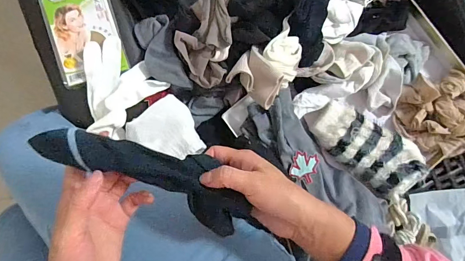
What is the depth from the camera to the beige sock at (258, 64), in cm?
44.3
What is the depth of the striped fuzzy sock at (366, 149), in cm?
50.9
